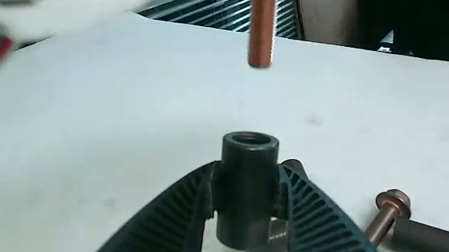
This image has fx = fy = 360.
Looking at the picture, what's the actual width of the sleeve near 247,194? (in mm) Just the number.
22
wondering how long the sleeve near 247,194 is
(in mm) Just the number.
40
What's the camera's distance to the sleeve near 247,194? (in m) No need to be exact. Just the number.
0.12
